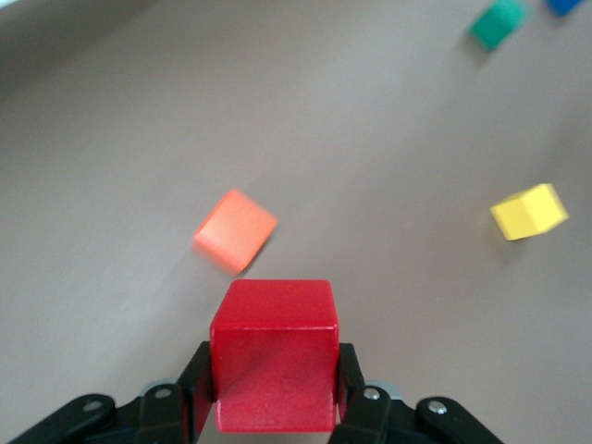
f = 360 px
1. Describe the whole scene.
A black gripper at the bottom of the view holds a red block above a plain grey surface. An orange block lies just beyond it, and a yellow block sits off to the right. A teal-green block and part of a blue one are near the top right corner.
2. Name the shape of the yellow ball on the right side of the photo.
It's a block, not a ball.
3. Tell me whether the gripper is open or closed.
The gripper is closed around a red block.
4. From the camera, how far is the spot at pixel column 248, row 148 in meters?
about 0.370 m
